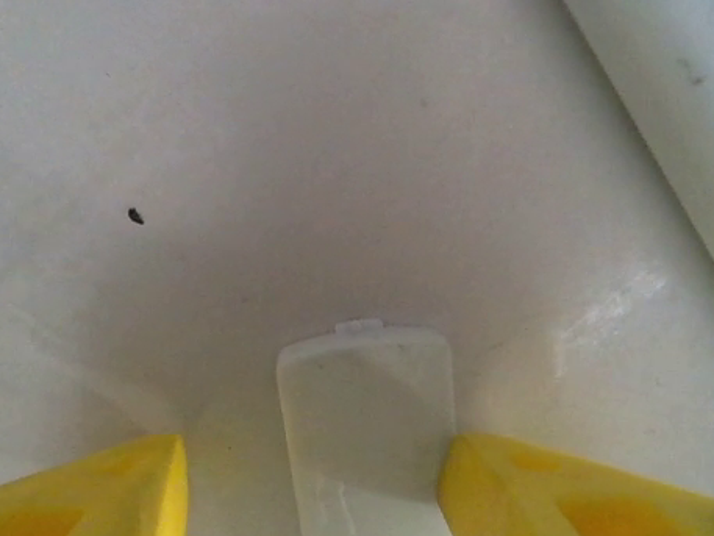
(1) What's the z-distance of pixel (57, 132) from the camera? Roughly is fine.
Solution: Roughly 8 centimeters from the viewpoint.
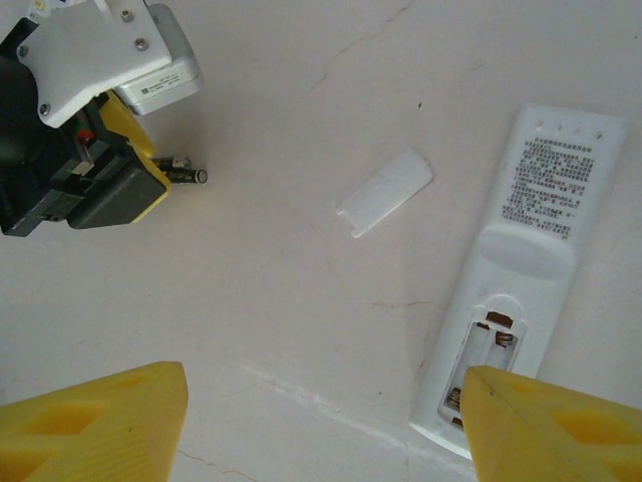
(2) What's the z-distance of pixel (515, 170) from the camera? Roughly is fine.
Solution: Roughly 20 centimeters from the viewpoint.
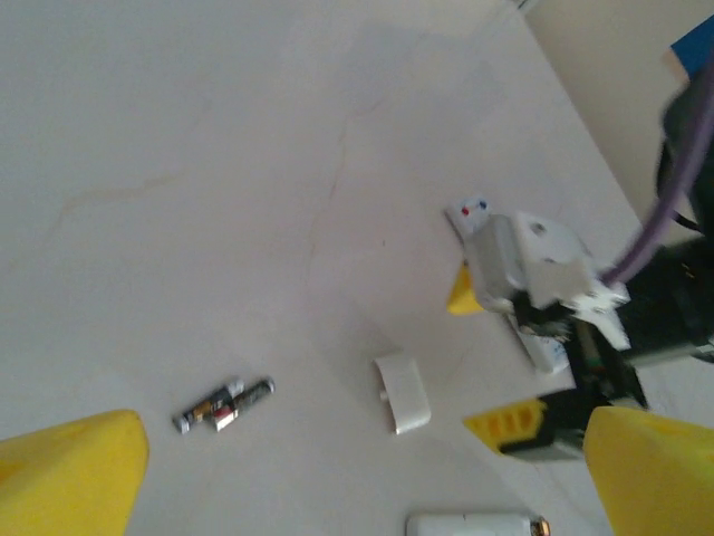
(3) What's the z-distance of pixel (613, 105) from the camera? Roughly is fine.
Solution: Roughly 70 centimeters from the viewpoint.
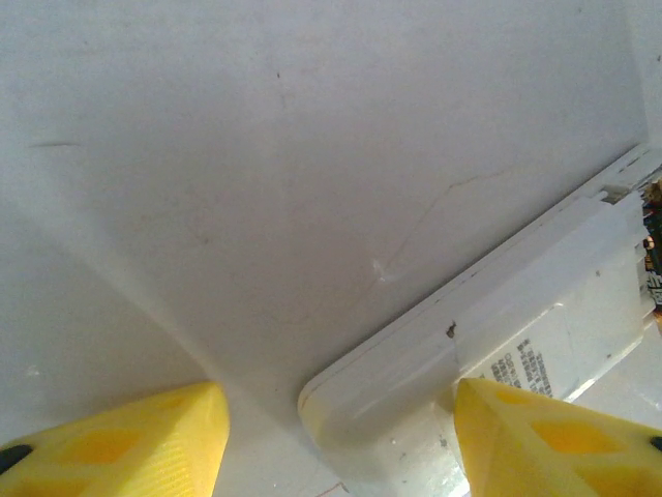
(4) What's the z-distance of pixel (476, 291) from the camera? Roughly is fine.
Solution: Roughly 9 centimeters from the viewpoint.
